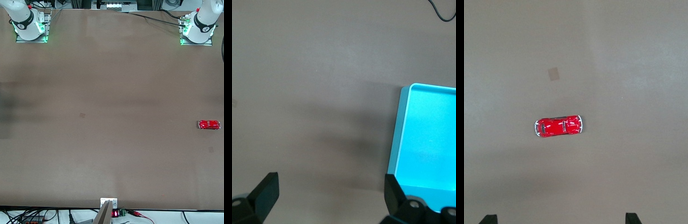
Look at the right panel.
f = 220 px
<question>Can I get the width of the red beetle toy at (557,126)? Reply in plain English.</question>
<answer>Approximately 4.2 cm.</answer>
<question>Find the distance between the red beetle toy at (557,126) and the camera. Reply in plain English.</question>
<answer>Close to 52.2 cm.</answer>
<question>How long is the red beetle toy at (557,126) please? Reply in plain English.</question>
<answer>It's 12.0 cm long.</answer>
